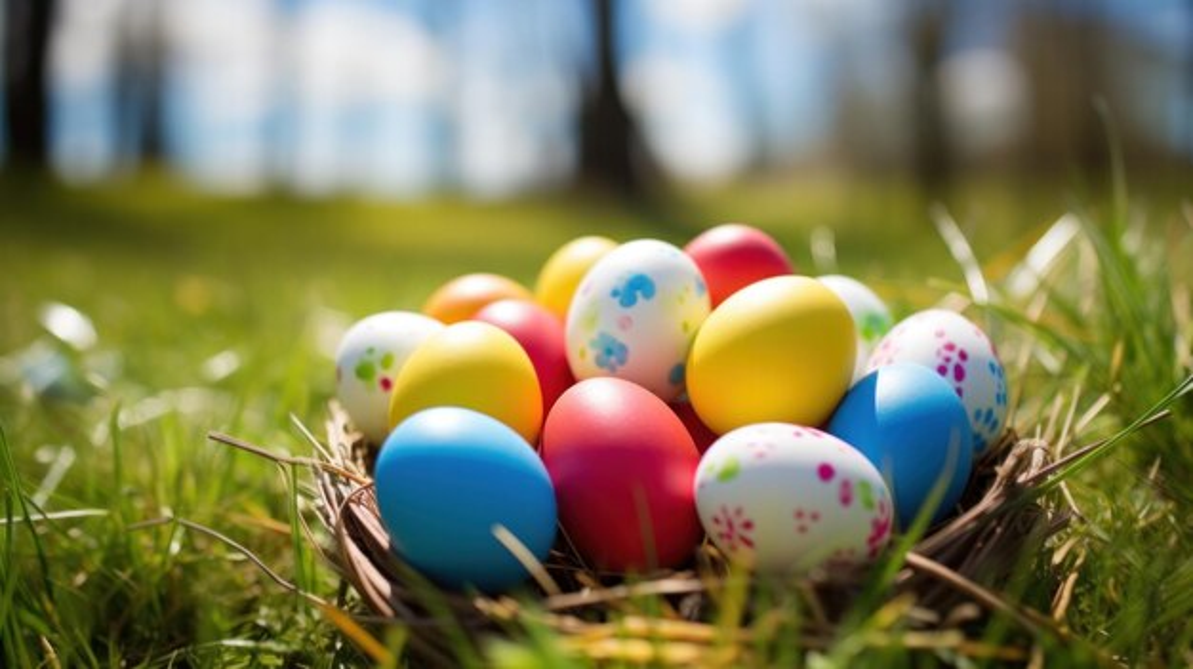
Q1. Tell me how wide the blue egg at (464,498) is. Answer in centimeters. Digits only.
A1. 4.6

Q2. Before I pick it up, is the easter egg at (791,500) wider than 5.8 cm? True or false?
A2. False

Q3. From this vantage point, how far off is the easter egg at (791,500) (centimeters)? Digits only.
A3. 38.7

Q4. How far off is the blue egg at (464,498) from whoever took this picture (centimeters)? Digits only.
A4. 39.0

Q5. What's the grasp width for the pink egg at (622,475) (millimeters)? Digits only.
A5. 42

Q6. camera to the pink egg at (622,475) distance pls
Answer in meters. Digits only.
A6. 0.408

